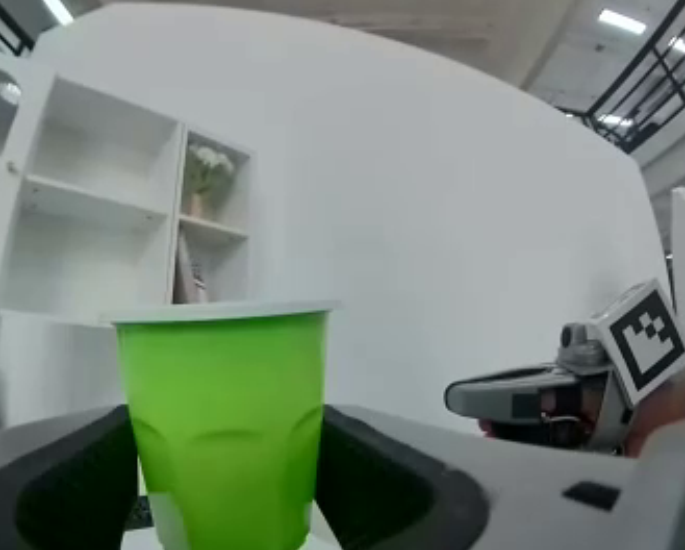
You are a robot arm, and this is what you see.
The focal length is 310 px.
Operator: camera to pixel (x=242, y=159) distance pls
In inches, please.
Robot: 40.3
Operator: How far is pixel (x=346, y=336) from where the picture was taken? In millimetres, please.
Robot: 1137
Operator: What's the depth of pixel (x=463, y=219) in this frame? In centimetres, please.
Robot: 129.8
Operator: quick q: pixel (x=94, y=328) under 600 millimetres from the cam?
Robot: no
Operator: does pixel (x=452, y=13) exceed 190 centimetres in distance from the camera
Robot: yes
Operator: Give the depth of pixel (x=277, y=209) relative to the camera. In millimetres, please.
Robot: 1198
